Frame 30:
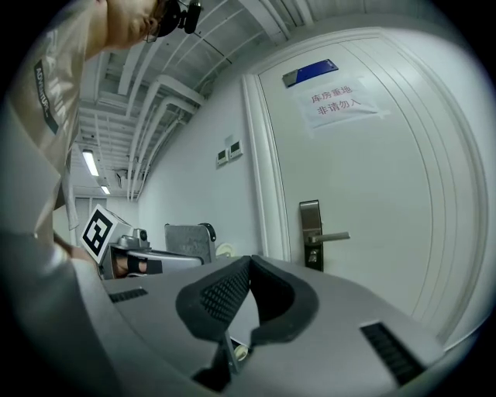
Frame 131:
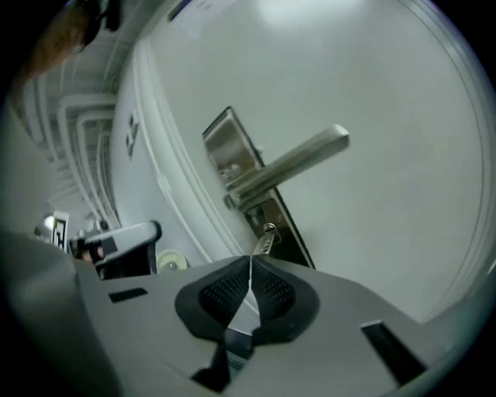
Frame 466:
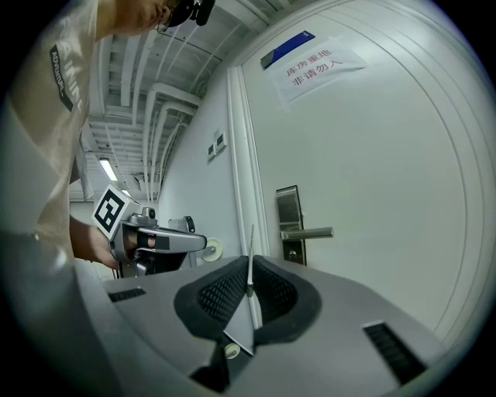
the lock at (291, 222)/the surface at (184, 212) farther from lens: The surface at (184, 212)
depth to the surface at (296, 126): 311 mm
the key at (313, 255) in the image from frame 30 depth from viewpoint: 373 mm
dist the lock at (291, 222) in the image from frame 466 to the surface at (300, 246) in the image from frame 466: 70 mm
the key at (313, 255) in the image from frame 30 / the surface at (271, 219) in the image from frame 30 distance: 216 mm
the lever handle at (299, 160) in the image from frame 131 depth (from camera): 81 mm
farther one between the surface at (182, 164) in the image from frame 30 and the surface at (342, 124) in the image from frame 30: The surface at (182, 164) in the image from frame 30
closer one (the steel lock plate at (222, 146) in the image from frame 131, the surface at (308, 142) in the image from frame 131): The surface at (308, 142) in the image from frame 131
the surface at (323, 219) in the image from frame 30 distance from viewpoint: 373 mm
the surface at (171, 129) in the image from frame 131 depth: 218 mm
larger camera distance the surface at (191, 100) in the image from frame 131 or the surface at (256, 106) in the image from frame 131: The surface at (191, 100) in the image from frame 131
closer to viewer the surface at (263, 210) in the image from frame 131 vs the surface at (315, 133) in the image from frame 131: The surface at (315, 133) in the image from frame 131
